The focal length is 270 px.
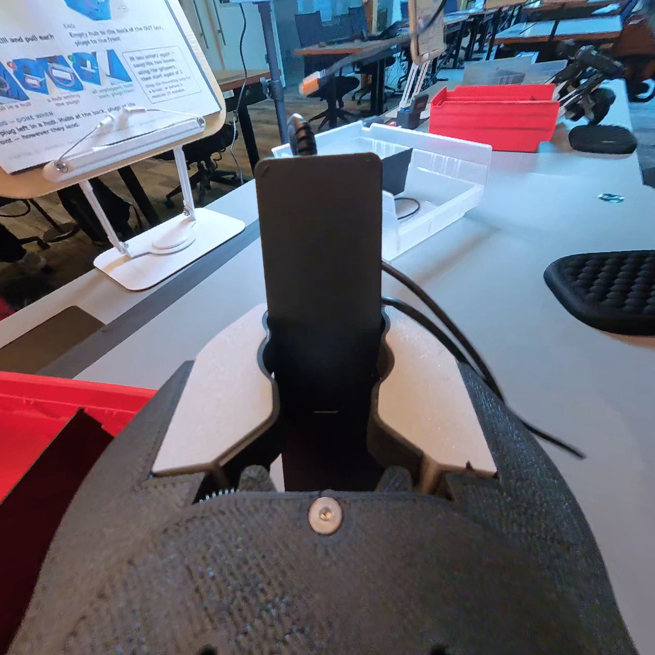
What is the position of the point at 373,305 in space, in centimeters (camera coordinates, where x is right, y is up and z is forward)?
(1.9, 0.9, 11.3)

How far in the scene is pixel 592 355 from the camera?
0.911 feet

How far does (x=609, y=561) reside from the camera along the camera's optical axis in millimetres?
178

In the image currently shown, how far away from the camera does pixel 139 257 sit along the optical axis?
1.519 feet

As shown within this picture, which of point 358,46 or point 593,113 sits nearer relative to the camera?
point 593,113

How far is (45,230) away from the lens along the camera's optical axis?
212.2cm

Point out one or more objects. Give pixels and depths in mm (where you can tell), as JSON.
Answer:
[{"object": "flat black USB hub", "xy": [319, 230], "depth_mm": 106}, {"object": "red bin", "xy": [492, 113], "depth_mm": 655}, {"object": "clear tray", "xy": [425, 170]}, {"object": "white instruction stand", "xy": [106, 88], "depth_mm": 331}]

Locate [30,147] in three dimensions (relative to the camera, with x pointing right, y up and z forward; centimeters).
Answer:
(-31.4, 19.1, 29.0)

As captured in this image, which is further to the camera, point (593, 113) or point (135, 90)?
point (593, 113)

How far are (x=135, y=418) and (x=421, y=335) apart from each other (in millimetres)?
94

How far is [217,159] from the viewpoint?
2.801 metres

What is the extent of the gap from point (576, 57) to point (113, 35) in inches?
42.43

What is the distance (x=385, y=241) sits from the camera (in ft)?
1.260

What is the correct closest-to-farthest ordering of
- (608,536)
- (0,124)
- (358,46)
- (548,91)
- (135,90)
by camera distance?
(608,536) → (0,124) → (135,90) → (548,91) → (358,46)

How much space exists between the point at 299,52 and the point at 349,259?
146.69 inches

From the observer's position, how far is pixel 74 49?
30.8cm

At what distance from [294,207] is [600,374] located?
1.086 ft

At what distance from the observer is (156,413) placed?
2.88 inches
